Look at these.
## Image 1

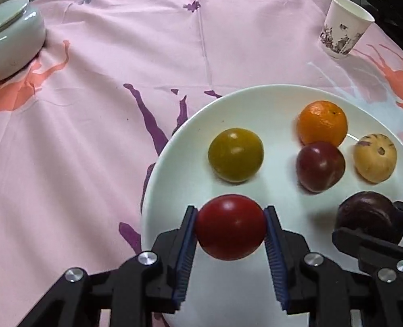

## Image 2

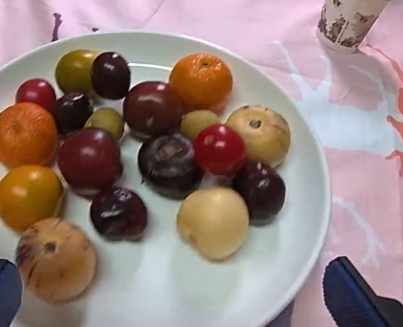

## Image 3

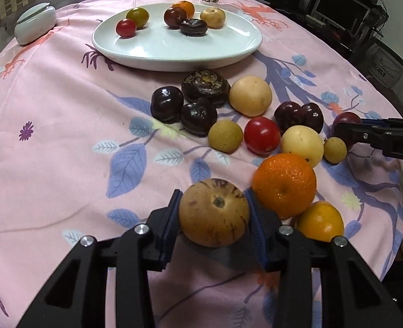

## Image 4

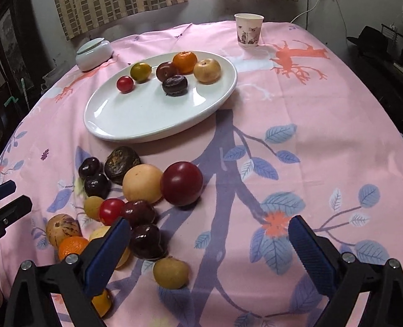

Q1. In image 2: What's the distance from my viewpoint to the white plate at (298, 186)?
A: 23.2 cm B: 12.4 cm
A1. A

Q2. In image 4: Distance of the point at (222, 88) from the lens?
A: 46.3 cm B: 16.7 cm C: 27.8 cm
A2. C

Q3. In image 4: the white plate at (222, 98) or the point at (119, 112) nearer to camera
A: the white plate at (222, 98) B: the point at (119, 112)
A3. A

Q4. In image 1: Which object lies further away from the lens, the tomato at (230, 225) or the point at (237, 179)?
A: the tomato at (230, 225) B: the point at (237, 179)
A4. B

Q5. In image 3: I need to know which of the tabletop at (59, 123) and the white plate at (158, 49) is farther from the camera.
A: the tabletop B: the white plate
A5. B

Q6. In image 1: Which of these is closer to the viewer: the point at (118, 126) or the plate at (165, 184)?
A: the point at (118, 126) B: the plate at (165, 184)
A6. B

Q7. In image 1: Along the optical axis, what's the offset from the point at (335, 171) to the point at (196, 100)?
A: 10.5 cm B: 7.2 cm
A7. B

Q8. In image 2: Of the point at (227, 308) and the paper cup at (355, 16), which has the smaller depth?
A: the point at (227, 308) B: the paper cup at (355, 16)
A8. A

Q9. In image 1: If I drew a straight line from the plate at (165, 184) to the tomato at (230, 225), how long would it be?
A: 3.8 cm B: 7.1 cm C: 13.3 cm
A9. B

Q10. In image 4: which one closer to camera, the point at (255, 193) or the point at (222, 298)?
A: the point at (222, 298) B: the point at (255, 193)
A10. A

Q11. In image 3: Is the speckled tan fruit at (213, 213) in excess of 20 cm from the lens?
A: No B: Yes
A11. A

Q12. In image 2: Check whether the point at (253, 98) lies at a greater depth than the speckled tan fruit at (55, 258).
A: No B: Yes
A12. B

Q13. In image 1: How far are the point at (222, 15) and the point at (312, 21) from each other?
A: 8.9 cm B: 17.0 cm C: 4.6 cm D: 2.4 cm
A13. B

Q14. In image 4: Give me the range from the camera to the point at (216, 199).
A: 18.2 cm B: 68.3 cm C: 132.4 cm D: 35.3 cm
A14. A

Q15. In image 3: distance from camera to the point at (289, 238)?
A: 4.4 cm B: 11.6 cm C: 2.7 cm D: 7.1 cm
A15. D

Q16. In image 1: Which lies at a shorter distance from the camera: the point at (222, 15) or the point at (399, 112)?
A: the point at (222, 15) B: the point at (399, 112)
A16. B

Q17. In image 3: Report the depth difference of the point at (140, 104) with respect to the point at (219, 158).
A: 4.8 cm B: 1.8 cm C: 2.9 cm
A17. C

